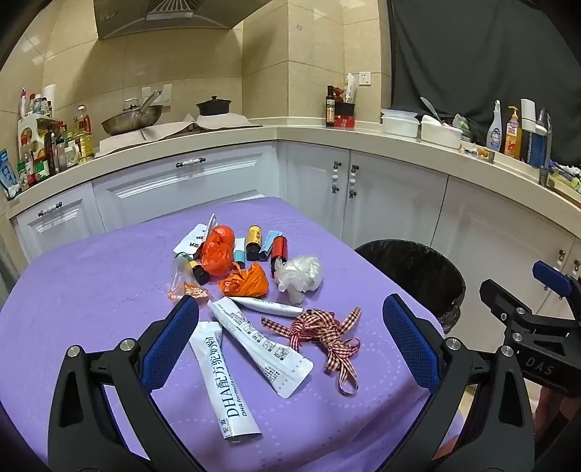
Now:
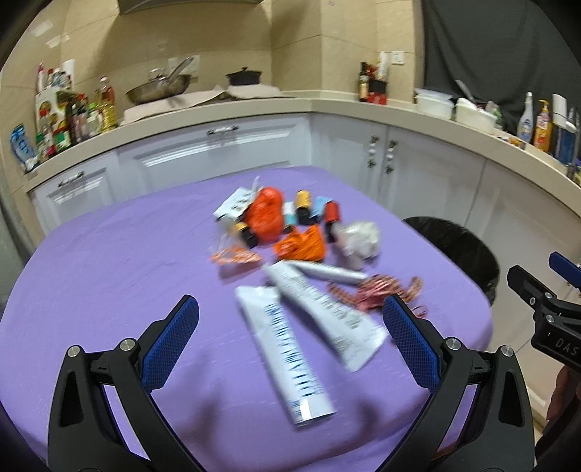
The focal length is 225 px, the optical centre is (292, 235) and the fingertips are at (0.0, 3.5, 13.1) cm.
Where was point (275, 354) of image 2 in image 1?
[210, 380]
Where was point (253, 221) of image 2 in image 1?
[204, 259]
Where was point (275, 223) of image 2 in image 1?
[223, 260]
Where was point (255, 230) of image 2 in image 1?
[206, 267]
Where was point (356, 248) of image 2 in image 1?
[291, 284]
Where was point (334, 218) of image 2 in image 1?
[279, 254]
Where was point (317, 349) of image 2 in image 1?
[252, 377]
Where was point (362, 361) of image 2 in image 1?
[292, 389]
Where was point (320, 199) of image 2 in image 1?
[271, 234]
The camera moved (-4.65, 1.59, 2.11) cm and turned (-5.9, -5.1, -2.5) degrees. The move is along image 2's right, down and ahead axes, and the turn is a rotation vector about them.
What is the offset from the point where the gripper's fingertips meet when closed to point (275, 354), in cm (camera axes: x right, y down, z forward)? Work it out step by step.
In image 1: (210, 380)
Lens distortion: too large to triangulate
Estimated depth ≈ 14.2 cm
Right of the camera ≈ -1.2 cm
Down from the camera ≈ 8.4 cm
Offset = (right, down, depth) − fingertips = (-1.2, 8.4, 14.2) − (0.0, 3.5, 13.1) = (-1.2, 4.9, 1.1) cm
Between the fingers? no
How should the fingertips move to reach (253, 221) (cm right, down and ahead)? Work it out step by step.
In image 1: (204, 259)
Lens distortion: too large to triangulate
Estimated depth ≈ 28.1 cm
Right of the camera = (x − centre x) × depth / focal length = (253 − 292) × 28.1 / 225 = -4.9 cm
Down from the camera = (y − centre y) × depth / focal length = (221 − 235) × 28.1 / 225 = -1.7 cm
Offset = (right, down, depth) − fingertips = (-4.9, -1.7, 28.1) − (0.0, 3.5, 13.1) = (-4.9, -5.2, 15.0) cm
Between the fingers? no
